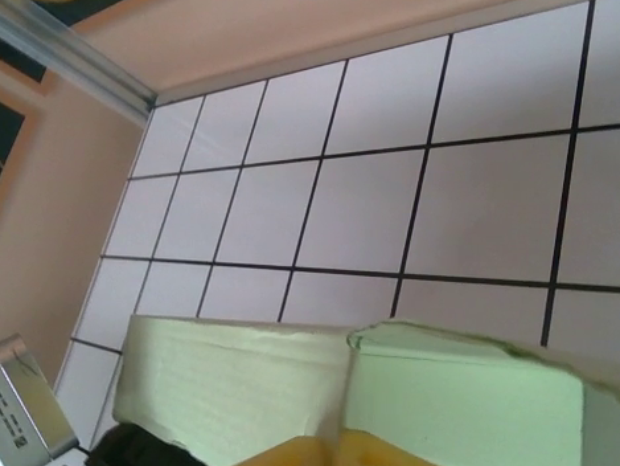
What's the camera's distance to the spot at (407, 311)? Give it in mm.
Roughly 345 mm.

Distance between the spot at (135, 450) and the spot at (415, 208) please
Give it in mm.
Best guess: 250 mm.

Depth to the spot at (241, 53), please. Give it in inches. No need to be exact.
I'd estimate 23 in.

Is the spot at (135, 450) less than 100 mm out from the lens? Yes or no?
no

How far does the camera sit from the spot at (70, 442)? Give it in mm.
About 165 mm from the camera.

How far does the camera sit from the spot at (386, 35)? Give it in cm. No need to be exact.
I'd estimate 46 cm.

